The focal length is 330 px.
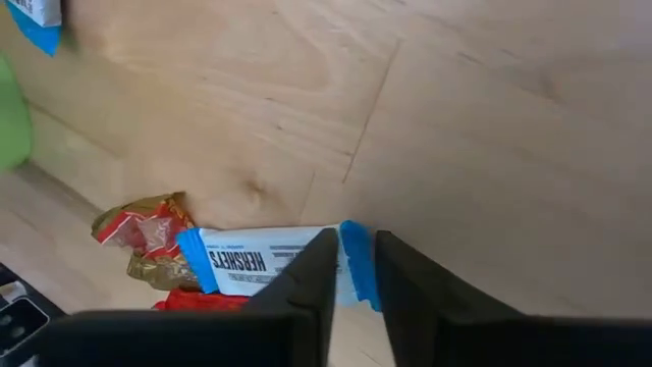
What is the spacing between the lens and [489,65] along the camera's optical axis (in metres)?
0.08

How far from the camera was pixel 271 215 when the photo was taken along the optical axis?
132 mm

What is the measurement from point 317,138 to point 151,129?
0.264 ft

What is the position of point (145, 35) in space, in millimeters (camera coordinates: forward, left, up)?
(120, 66, 55)

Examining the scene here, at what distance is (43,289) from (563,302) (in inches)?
16.00

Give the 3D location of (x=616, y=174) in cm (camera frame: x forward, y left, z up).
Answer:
(7.7, -6.8, 0.3)

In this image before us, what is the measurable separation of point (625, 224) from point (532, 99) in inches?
1.54

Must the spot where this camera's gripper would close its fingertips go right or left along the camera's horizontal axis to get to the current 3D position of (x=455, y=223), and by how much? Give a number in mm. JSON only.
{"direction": "right", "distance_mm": 29}

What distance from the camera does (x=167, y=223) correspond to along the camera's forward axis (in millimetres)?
150

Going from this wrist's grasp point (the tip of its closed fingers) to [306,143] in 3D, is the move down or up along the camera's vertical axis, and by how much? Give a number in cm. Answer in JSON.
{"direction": "up", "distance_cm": 3.3}

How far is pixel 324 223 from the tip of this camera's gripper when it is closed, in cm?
1.7

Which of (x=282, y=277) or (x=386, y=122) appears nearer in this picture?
(x=282, y=277)

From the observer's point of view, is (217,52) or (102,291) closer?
(217,52)

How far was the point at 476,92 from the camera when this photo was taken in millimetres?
82

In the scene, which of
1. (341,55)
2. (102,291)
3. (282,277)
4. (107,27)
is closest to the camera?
(282,277)

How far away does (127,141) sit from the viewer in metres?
0.15

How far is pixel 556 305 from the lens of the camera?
0.10m

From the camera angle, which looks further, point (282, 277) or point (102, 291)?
point (102, 291)

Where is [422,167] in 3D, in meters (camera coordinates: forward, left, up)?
(0.097, -0.028, 0.005)

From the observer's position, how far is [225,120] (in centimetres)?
12.1

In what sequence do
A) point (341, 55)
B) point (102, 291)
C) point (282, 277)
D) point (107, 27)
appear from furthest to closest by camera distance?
point (102, 291)
point (107, 27)
point (341, 55)
point (282, 277)

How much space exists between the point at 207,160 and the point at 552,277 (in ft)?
0.41

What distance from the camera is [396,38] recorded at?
0.277ft

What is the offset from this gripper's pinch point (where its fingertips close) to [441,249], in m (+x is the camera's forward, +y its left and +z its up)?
(-0.004, -0.026, -0.002)

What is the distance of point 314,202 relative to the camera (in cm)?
12.0

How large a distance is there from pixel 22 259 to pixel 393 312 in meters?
0.36

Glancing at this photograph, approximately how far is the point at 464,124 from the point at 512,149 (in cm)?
1.4
